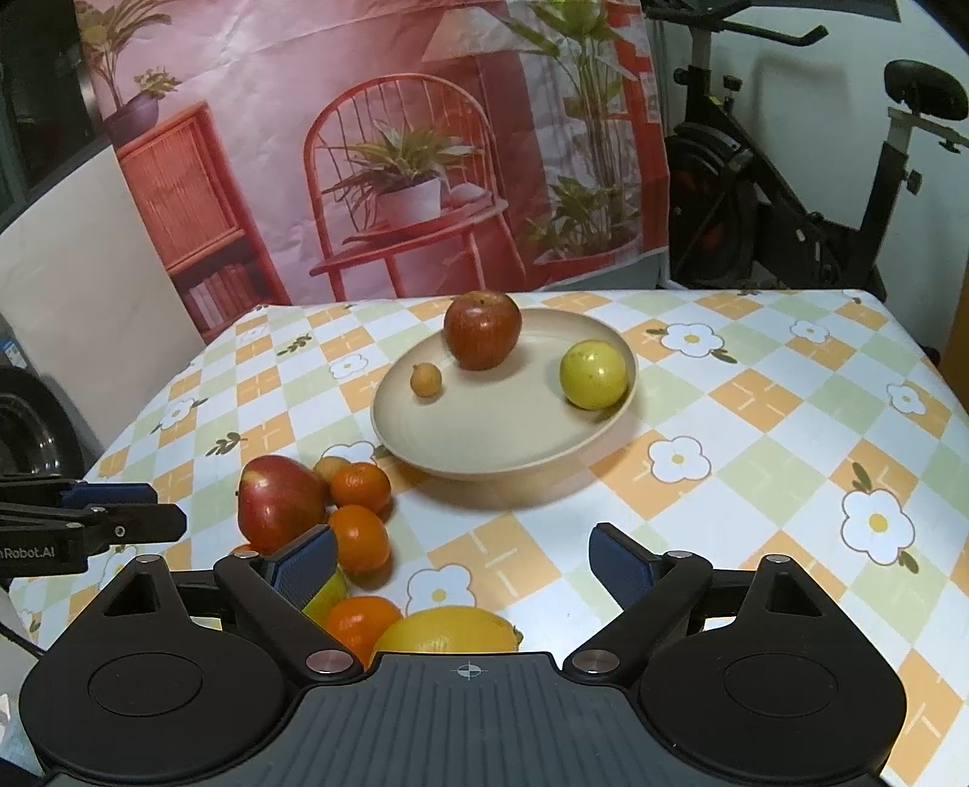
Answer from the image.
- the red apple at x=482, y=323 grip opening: 6.1cm
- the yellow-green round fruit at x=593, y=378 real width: 4.6cm
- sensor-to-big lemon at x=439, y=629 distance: 16.5cm
